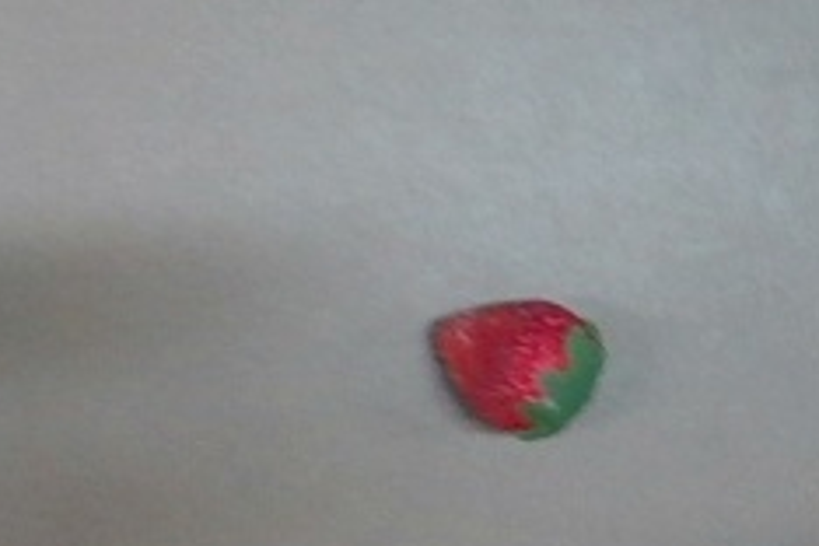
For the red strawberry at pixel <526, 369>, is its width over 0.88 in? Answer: Yes
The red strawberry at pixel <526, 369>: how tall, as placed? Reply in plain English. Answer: As it sits, the red strawberry at pixel <526, 369> is 1.0 in tall.
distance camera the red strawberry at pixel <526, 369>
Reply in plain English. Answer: The red strawberry at pixel <526, 369> lies at roughly 11.8 in from the camera.
